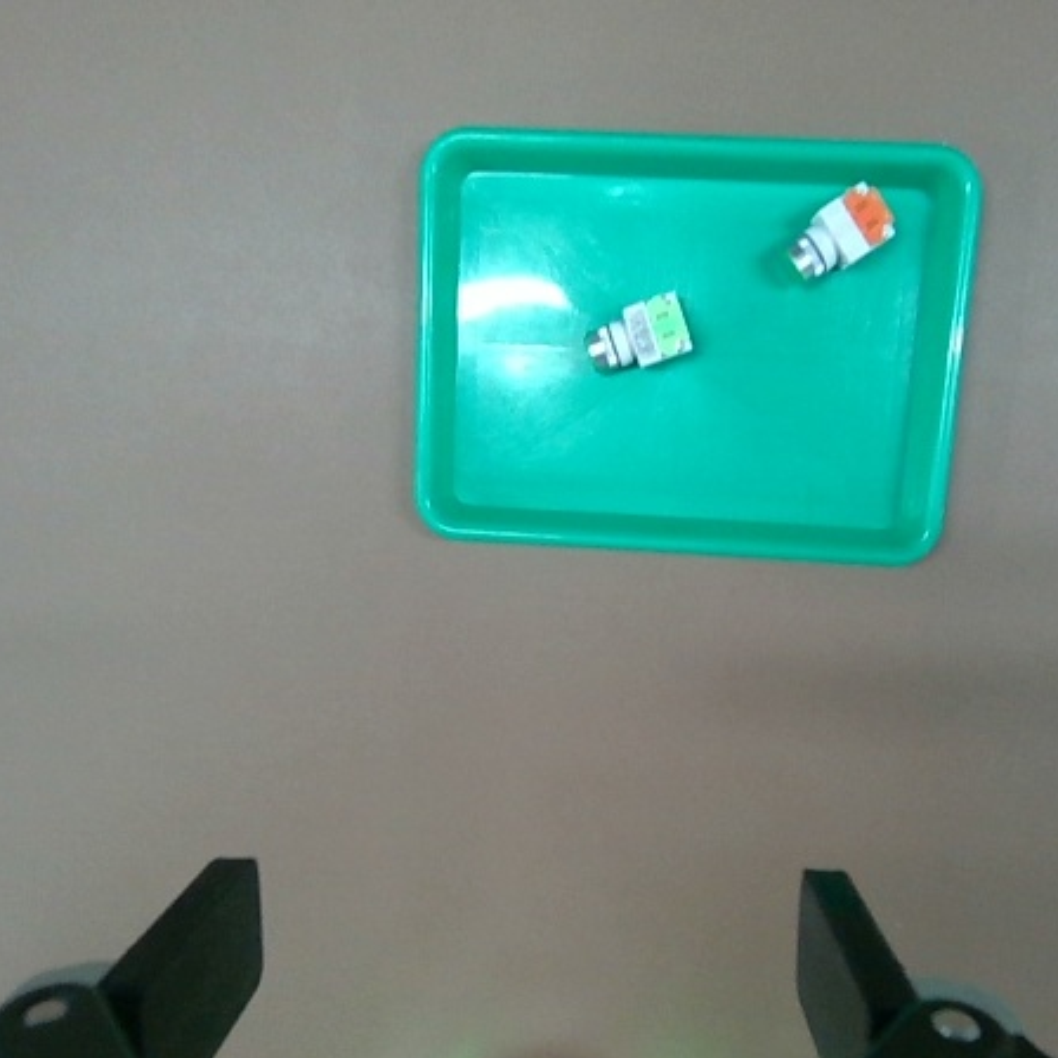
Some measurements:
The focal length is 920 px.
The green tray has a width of 33.7 cm.
